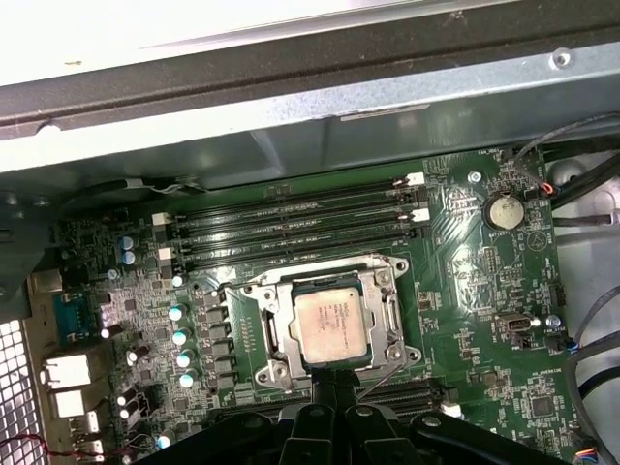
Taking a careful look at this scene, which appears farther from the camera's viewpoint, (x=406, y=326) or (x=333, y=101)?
(x=406, y=326)

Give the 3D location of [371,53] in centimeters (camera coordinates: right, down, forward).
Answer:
(1.3, -4.0, 8.3)

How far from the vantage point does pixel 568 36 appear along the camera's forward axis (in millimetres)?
83

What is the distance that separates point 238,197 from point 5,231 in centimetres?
11.5

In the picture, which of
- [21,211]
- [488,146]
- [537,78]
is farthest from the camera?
[488,146]

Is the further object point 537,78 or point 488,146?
point 488,146

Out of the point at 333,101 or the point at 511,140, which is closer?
the point at 333,101

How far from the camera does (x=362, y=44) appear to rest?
0.083 metres

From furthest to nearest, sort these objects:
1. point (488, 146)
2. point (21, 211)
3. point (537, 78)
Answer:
point (488, 146) > point (21, 211) > point (537, 78)

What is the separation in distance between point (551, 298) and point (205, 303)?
0.688 feet

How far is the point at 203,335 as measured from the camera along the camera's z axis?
23.6cm

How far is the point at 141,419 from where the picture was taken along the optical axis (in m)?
0.238

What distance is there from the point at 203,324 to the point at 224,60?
0.603ft

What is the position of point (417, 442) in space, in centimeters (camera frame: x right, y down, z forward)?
(2.9, 5.5, 10.2)

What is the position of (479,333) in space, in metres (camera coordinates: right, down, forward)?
(0.103, 0.059, 0.233)

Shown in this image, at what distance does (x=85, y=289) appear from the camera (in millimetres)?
237

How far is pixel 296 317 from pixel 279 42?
0.171m

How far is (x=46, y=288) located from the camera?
0.696 ft

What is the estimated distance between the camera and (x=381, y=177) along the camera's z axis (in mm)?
230

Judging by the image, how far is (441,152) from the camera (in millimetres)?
221

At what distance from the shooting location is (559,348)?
0.743 ft

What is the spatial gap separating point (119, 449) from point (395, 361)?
17.8 centimetres

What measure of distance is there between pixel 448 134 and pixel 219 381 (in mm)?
188
